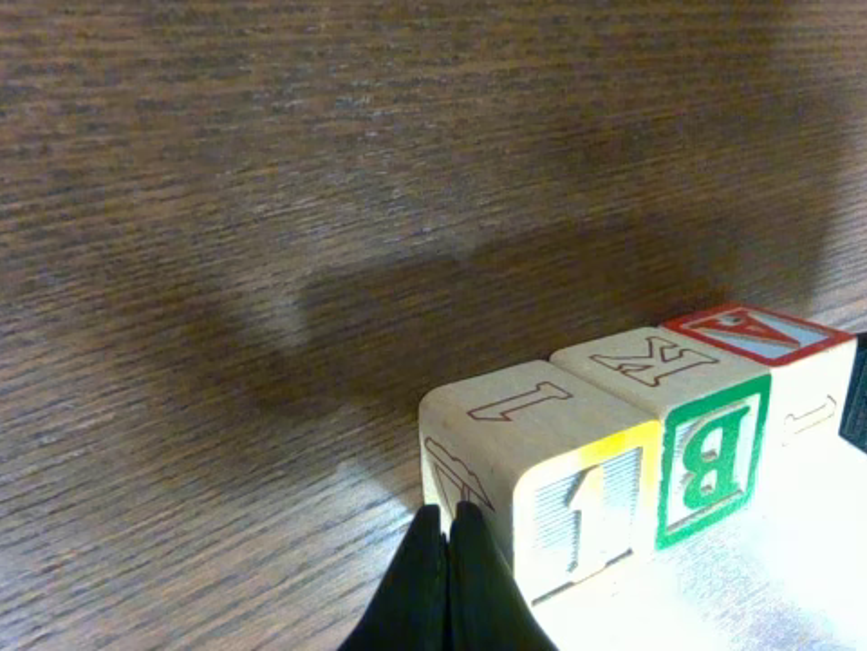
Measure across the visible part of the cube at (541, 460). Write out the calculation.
True size ≈ 3.9 cm
Opposite edges: (516, 368), (574, 580)
Size in the image = sqrt((574 - 516)^2 + (580 - 368)^2) = 220 px
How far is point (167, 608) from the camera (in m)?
0.095
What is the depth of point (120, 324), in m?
0.081
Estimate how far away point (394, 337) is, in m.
0.102
